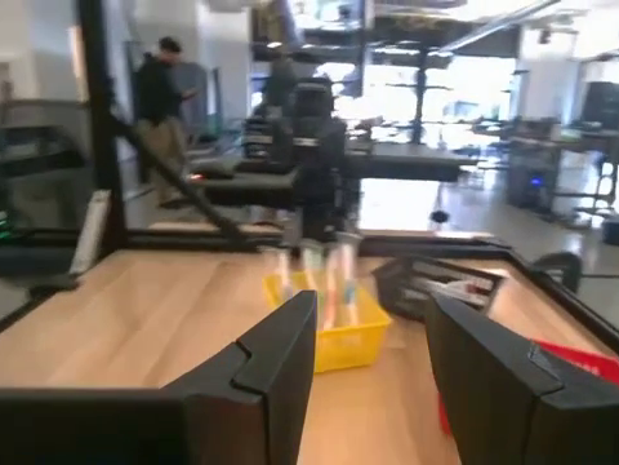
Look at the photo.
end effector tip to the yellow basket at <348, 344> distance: 328 mm
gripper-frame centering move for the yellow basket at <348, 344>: 3 mm left / 197 mm down
